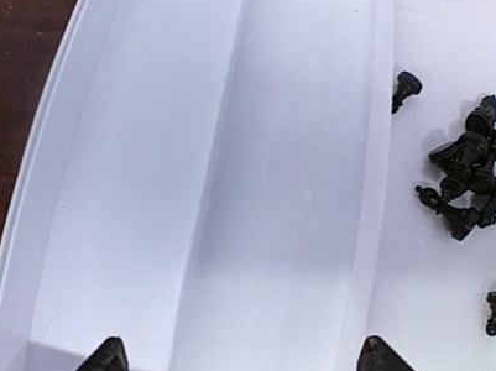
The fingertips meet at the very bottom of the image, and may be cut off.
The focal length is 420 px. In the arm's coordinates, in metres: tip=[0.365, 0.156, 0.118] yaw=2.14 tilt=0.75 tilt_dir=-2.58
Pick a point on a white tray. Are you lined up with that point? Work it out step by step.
White tray: at (218, 212)
Where the gripper would land if lowered vertically: (242, 320)
Offset right in the picture: about -0.010 m
Offset up in the picture: about 0.054 m
Picture right, in the arm's axes = (cos(yaw), sin(yaw)) = (cos(2.14), sin(2.14)) = (-0.539, 0.842)
Picture up, in the arm's axes = (-sin(yaw), cos(yaw)) = (-0.842, -0.539)
Move = offset right * picture right + offset up * picture up = -0.010 * (-0.539, 0.842) + 0.054 * (-0.842, -0.539) = (-0.040, -0.038) m
Target = tip + move = (0.365, 0.156) + (-0.040, -0.038) = (0.325, 0.118) m
Length of the move = sqrt((-0.040)^2 + (-0.038)^2) = 0.055 m
Lined up (within 0.02 m)? 0.055 >= 0.02, so no
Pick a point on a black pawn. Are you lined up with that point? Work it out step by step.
Black pawn: at (410, 85)
Where the gripper would land if lowered vertically: (242, 320)
Offset right in the picture: about 0.095 m
Offset up in the picture: about 0.117 m
Picture right, in the arm's axes = (cos(yaw), sin(yaw)) = (cos(2.14), sin(2.14)) = (-0.539, 0.842)
Picture up, in the arm's axes = (-sin(yaw), cos(yaw)) = (-0.842, -0.539)
Move = offset right * picture right + offset up * picture up = 0.095 * (-0.539, 0.842) + 0.117 * (-0.842, -0.539) = (-0.150, 0.017) m
Target = tip + move = (0.365, 0.156) + (-0.150, 0.017) = (0.215, 0.173) m
Length of the move = sqrt((-0.150)^2 + 0.017^2) = 0.151 m
Lined up (within 0.02 m)? 0.151 >= 0.02, so no
